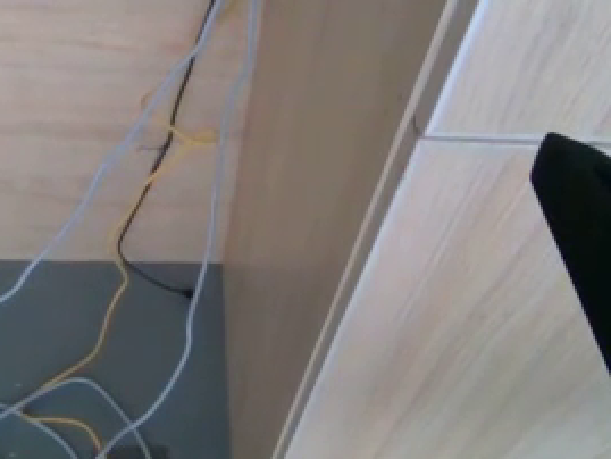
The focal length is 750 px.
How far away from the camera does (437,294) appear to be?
21.38 inches

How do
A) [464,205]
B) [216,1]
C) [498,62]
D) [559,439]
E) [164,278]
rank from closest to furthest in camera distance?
[498,62]
[464,205]
[559,439]
[216,1]
[164,278]

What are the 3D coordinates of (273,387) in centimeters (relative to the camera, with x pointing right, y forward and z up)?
(-3.5, 79.2, -16.4)

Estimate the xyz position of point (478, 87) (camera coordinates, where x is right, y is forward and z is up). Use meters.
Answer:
(0.089, 0.408, 0.074)

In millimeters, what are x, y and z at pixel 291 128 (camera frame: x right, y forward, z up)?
(-15, 725, 95)

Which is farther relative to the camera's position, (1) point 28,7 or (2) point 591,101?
(1) point 28,7

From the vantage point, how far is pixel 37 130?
1021 millimetres

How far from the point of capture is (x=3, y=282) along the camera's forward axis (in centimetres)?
119.1

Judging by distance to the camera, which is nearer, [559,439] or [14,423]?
[559,439]

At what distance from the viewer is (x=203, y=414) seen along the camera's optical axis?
3.721ft

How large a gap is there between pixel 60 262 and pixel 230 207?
31.5 centimetres

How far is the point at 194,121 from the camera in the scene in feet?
3.383

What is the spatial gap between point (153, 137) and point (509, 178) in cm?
69.0

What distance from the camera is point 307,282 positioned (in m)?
0.651

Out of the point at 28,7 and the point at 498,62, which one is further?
the point at 28,7

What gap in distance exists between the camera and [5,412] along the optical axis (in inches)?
42.39

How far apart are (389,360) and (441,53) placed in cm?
28.9

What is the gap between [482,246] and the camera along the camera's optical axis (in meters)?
0.506

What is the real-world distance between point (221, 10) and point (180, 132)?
0.220 metres

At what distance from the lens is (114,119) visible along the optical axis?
1022 mm

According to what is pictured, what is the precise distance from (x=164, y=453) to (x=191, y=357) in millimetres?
153

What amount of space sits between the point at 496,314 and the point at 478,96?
21.0cm

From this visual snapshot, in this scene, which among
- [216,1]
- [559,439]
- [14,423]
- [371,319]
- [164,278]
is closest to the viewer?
[371,319]
